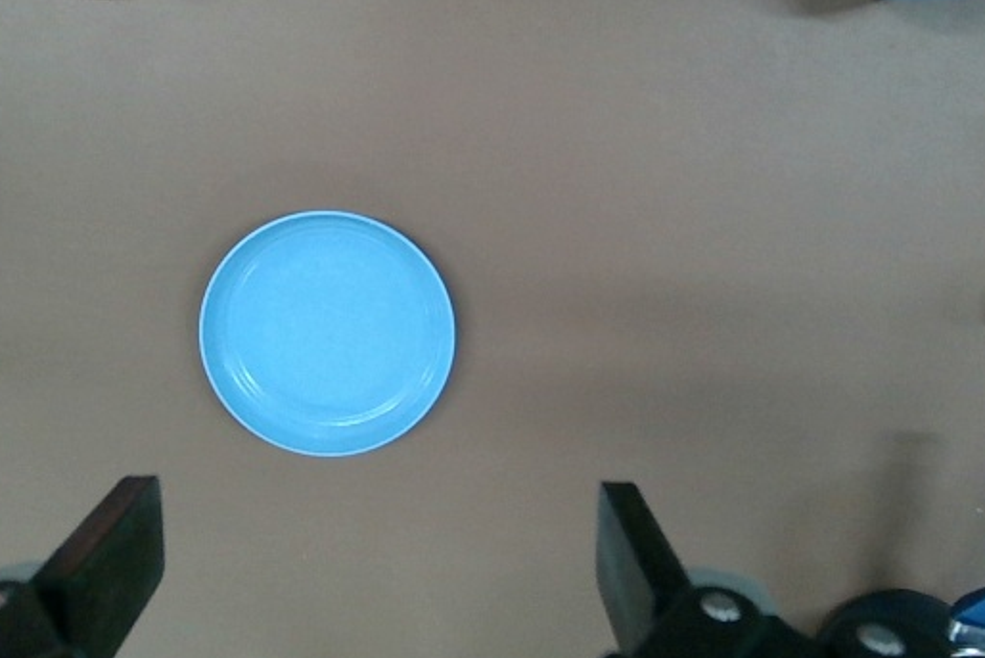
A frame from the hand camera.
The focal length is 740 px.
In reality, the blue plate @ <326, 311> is 201 millimeters wide.
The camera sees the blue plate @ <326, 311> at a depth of 596 millimeters.
